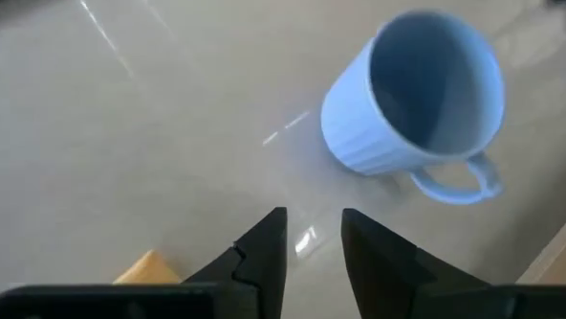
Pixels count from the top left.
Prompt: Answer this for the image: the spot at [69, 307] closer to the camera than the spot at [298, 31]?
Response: yes

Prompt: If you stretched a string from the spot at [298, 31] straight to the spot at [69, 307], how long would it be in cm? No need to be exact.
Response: 26

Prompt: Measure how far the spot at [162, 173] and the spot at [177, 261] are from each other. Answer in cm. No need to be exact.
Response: 6

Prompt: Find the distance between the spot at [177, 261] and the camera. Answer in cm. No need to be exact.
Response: 21

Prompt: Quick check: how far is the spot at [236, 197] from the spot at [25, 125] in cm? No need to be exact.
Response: 15

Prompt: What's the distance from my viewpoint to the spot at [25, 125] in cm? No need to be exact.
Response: 20

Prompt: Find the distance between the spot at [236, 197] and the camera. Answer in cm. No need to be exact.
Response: 22

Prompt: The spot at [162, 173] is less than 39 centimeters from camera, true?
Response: yes

